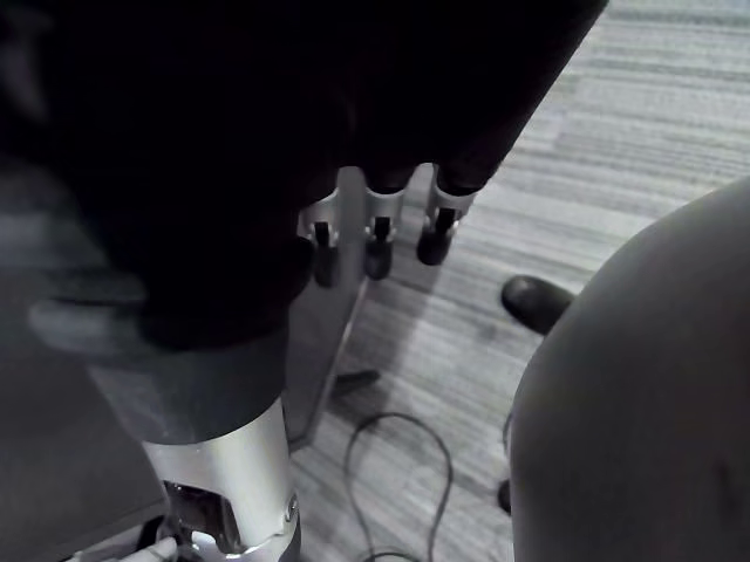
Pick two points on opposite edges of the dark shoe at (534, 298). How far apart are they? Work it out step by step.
Physical size ≈ 7.3 cm
Endpoints: (519, 321), (546, 281)
Apparent size = √((546 − 519)² + (321 − 281)²) = 48 px
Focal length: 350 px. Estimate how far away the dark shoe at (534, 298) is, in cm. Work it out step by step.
Depth = focal length × physical size / apparent size = 350 × 7.3 / 48 = 53.2 cm
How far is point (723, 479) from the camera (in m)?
0.09
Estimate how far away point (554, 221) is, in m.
0.53
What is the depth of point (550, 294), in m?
0.52
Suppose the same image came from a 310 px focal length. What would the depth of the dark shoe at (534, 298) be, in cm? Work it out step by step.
Depth = focal length × physical size / apparent size = 310 × 7.3 / 48 = 47.1 cm
